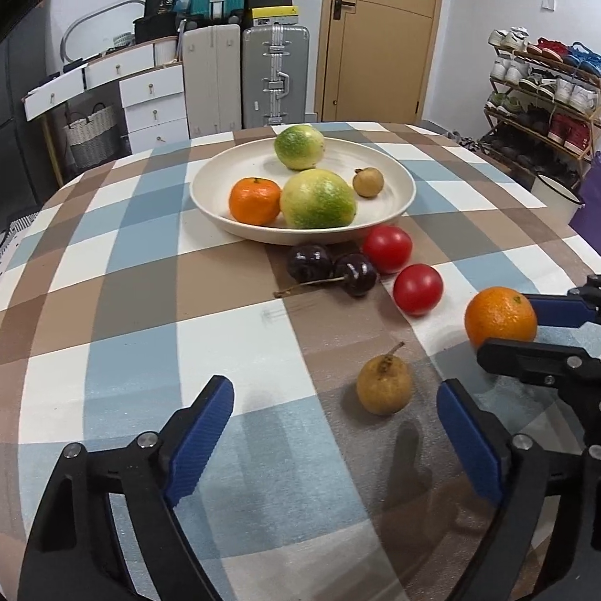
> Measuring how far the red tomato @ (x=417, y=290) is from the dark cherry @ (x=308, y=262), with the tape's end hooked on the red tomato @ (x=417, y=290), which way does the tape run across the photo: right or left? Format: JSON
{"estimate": "left"}
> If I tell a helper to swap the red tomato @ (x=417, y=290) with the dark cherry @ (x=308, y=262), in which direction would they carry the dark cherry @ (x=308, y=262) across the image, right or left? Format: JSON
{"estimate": "right"}
